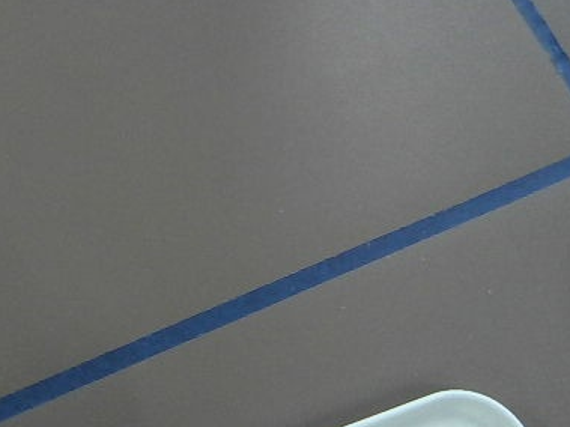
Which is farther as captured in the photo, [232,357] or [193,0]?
[193,0]

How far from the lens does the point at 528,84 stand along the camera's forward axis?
369mm

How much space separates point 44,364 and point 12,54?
16.3 cm

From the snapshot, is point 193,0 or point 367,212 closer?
point 367,212

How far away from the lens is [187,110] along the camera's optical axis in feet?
1.187

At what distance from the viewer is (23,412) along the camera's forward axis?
1.051 feet

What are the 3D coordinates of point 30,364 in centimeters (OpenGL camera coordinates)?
(-11.7, -6.9, -32.6)

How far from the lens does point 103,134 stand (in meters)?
0.357

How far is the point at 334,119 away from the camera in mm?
362

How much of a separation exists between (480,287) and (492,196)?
0.047 m

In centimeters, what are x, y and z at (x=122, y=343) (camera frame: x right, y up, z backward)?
(-7.6, -6.0, -32.9)

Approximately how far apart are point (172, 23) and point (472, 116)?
168 millimetres

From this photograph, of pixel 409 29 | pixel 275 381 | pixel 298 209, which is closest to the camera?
pixel 275 381

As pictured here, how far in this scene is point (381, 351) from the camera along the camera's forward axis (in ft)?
1.082

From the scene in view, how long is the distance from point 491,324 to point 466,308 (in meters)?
0.013

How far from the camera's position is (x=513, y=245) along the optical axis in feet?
1.131

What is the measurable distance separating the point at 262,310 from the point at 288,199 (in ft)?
0.186

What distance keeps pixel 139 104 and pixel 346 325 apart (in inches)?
6.09

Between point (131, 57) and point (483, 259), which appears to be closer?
point (483, 259)

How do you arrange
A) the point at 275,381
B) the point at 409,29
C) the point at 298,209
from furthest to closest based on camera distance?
the point at 409,29 → the point at 298,209 → the point at 275,381

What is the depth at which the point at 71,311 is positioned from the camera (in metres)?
0.333

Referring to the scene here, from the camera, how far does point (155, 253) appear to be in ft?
1.119

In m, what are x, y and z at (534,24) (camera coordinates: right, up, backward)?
(0.137, 0.104, -0.379)
